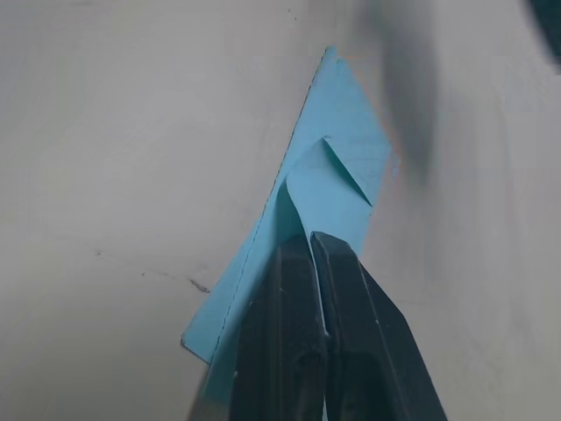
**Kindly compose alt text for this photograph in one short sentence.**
Dark gripper fingers meet at a folded light blue paper on a pale surface.

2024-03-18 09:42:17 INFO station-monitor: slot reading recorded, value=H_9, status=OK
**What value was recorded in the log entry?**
The recorded value was H_9.

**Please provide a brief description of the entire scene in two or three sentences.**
A light blue piece of paper with folded edges lies on a pale, slightly marked surface. Two dark gripper fingers extend from the bottom of the view and meet at the paper. A soft shadow and part of a blurred dark object appear towards the upper right.

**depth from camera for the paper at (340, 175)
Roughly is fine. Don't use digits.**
Twelve centimetres.

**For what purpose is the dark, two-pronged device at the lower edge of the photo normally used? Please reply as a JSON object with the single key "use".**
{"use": "gripping and holding objects"}

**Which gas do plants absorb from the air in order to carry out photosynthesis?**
Plants absorb carbon dioxide for photosynthesis.

